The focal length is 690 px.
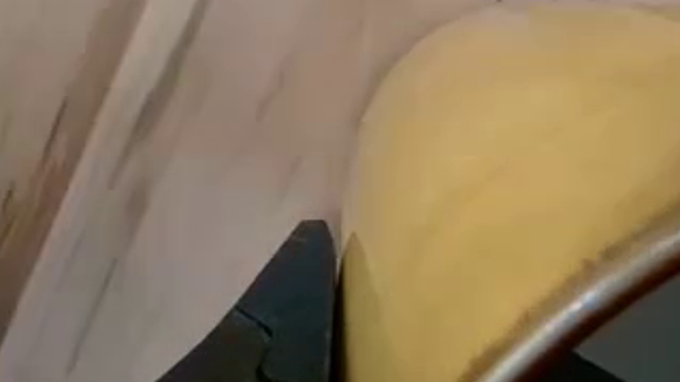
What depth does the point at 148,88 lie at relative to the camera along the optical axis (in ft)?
0.503

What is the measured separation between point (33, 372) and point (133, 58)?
0.083 m

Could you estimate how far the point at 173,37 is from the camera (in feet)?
0.495

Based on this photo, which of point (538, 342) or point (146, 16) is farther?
point (146, 16)

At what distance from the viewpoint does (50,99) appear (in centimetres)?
15.1

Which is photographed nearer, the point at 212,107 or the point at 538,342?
the point at 538,342

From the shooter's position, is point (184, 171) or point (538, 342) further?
point (184, 171)

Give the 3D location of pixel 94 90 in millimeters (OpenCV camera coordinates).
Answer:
(-56, -23, 152)

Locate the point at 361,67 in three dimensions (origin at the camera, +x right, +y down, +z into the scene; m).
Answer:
(0.005, -0.029, 0.158)

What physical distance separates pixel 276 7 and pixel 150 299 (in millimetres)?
77

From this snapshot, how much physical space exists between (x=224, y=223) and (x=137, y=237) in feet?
0.069

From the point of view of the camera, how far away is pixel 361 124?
160 mm

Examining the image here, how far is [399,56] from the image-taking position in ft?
0.521

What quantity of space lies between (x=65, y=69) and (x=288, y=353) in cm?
10.9

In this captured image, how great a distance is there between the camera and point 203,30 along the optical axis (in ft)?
0.496

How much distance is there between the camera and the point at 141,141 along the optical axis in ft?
0.514

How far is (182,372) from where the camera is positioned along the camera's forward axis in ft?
0.207

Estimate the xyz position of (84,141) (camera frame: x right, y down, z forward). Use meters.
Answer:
(-0.059, -0.011, 0.155)

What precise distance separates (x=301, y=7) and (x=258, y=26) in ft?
0.034

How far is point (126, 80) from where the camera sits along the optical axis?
152 millimetres

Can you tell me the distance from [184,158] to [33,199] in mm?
37
